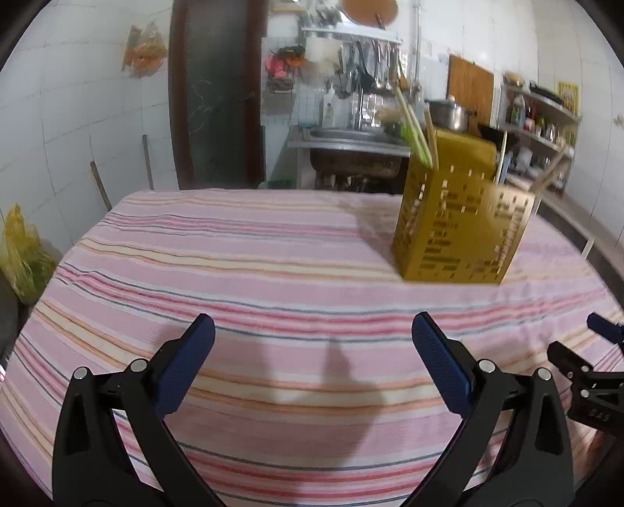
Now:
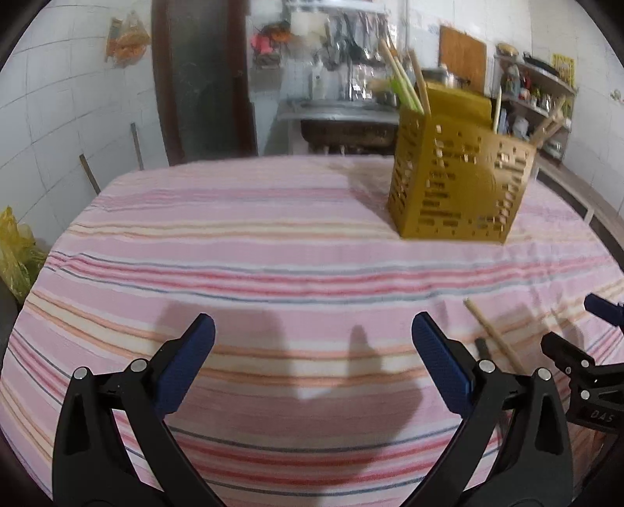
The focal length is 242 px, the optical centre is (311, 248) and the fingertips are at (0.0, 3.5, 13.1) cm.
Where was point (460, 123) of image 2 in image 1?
[465, 177]
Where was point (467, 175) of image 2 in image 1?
[468, 224]
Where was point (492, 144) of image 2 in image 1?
[494, 195]
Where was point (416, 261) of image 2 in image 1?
[416, 304]
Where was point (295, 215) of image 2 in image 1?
[304, 254]
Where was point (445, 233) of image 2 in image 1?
[445, 276]
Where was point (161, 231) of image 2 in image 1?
[174, 258]
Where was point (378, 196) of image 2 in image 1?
[384, 237]
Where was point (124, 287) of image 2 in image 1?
[138, 311]
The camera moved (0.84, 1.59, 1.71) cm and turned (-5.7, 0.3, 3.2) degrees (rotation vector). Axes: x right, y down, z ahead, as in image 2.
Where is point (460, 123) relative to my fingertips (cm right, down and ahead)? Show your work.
In image 1: (465, 177)
Lens distortion: too large to triangulate
Estimated depth ≈ 16.0 cm
Right of the camera ≈ 13.0 cm
Down from the camera ≈ -10.9 cm
From the fingertips = (right, down, depth) − fingertips = (13.0, -10.9, 16.0) − (0.0, 3.5, 13.1) = (13.0, -14.4, 2.9) cm
Between the fingers? no
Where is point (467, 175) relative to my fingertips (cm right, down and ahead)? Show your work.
In image 1: (468, 224)
Lens distortion: too large to triangulate
Estimated depth ≈ 19.0 cm
Right of the camera ≈ 15.0 cm
Down from the camera ≈ -7.1 cm
From the fingertips = (right, down, depth) − fingertips = (15.0, -7.1, 19.0) − (0.0, 3.5, 13.1) = (15.0, -10.6, 5.9) cm
Between the fingers? no
